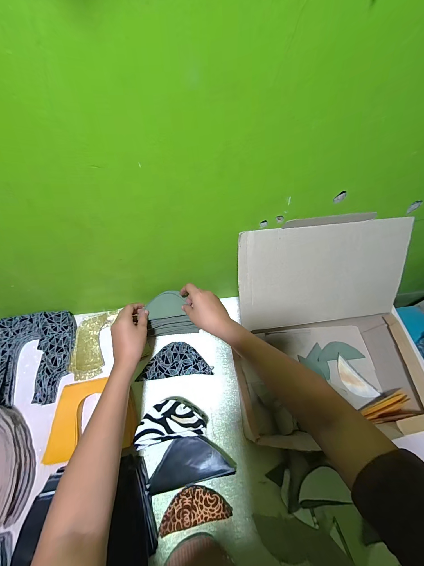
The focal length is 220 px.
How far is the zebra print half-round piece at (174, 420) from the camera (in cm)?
39.4
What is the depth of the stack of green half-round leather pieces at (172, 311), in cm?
50.2
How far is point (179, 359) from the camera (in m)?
0.49
